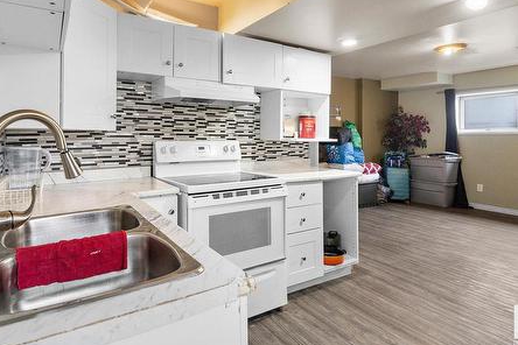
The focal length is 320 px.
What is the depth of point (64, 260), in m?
0.869
